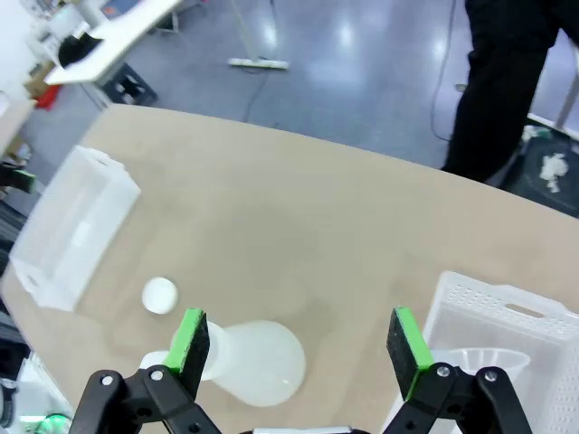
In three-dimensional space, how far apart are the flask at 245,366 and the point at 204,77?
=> About 217.6 cm
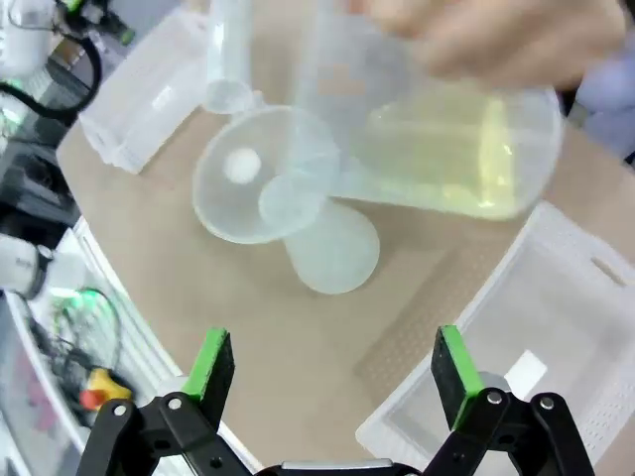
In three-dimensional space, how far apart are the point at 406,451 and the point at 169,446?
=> About 32.9 cm
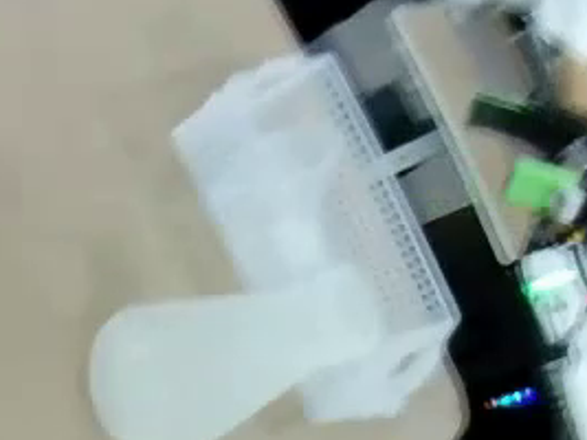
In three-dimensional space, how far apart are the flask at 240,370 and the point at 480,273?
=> About 160.9 cm
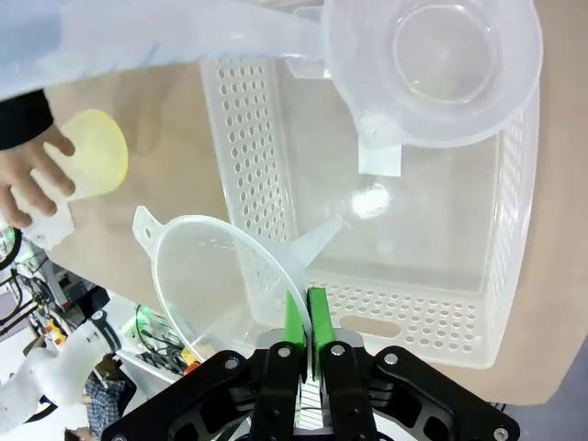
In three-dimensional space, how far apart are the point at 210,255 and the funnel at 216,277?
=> About 1.4 cm
